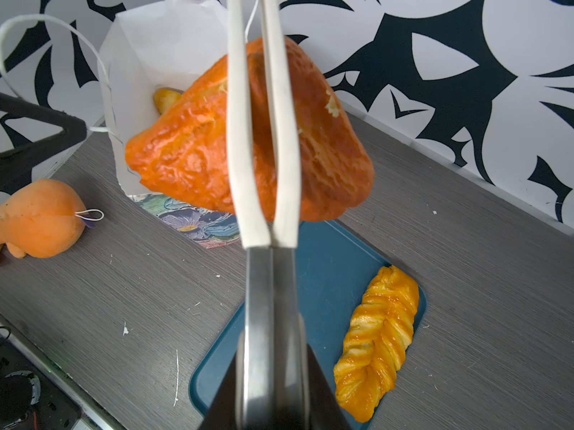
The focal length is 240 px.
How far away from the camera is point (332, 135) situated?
0.115 meters

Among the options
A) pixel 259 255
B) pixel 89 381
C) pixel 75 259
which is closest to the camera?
pixel 259 255

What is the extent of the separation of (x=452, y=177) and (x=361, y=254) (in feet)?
0.884

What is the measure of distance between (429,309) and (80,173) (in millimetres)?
736

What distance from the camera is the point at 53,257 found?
0.432 metres

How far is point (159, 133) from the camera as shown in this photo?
11.0 cm

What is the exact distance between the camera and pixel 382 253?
479 mm

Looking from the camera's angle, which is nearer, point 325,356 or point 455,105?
point 325,356

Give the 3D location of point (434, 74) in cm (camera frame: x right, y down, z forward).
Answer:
(26.0, -23.3, 44.4)

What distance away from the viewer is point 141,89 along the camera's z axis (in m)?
0.316

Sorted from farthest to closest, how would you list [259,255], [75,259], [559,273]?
[559,273]
[75,259]
[259,255]

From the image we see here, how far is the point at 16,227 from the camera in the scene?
0.356 meters

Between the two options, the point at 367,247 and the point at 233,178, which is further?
the point at 367,247

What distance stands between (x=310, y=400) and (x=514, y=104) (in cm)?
55.0

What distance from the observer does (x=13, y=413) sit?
32.6 centimetres

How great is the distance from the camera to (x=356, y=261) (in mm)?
465

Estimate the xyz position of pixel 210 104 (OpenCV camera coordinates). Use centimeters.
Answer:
(-3.2, -4.3, 9.9)

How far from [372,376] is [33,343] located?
0.575 m

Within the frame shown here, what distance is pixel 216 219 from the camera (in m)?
0.317

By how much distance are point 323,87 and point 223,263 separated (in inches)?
15.41

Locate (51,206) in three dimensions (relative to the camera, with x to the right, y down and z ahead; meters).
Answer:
(-0.384, -0.013, 0.373)

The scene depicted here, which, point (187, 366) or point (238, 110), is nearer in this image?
point (238, 110)

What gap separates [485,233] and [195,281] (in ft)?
1.904
